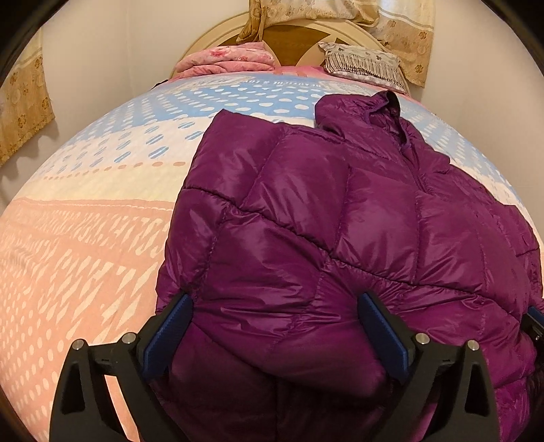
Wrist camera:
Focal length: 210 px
Depth-wise, of the striped pillow at (364, 65) and the purple quilted hooded jacket at (339, 218), the nearer is the purple quilted hooded jacket.
From the viewpoint of this photo, the spot at pixel (426, 156) is 0.22m away.
In this image, the depth of the folded pink blanket at (227, 61) is roughly 0.81m.
The spot at pixel (357, 346) has a depth from the camera of 0.08m.
The segment joining the striped pillow at (364, 65) and the folded pink blanket at (227, 61) has a length of 0.82m.
Of the spot at pixel (97, 215) and the spot at pixel (223, 296), nearest the camera position is the spot at pixel (223, 296).
